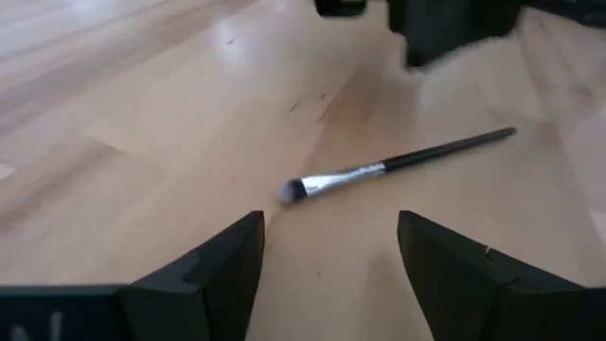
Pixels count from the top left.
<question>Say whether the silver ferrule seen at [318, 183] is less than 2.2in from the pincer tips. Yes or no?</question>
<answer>yes</answer>
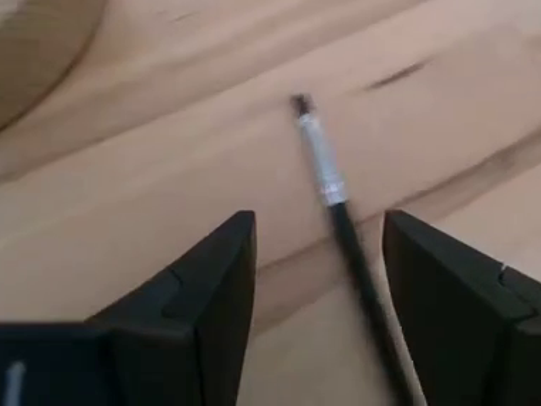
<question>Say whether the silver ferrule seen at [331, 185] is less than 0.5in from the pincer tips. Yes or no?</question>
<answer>no</answer>
